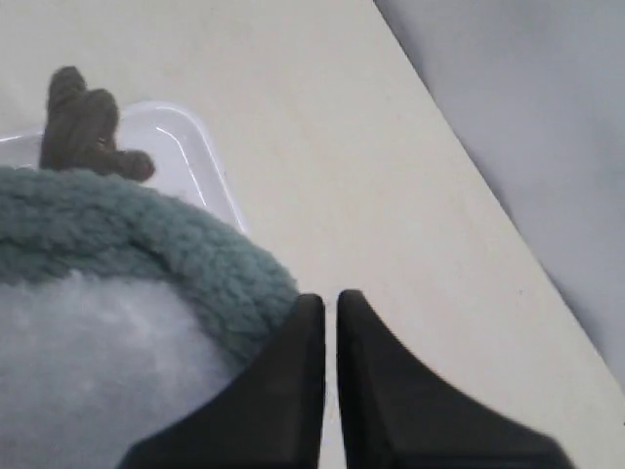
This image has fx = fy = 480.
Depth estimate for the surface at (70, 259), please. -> The distance from the camera to the surface at (70, 259) is 11.8 cm.
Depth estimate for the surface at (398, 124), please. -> The distance from the camera to the surface at (398, 124) is 43.5 cm.
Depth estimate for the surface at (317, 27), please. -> The distance from the camera to the surface at (317, 27) is 40.9 cm.
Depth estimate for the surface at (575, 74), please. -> The distance from the camera to the surface at (575, 74) is 36.0 cm.
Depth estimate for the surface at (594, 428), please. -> The distance from the camera to the surface at (594, 428) is 48.6 cm.
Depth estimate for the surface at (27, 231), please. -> The distance from the camera to the surface at (27, 231) is 11.4 cm.
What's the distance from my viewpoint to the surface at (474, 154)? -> From where the picture was taken, the surface at (474, 154) is about 46.4 cm away.
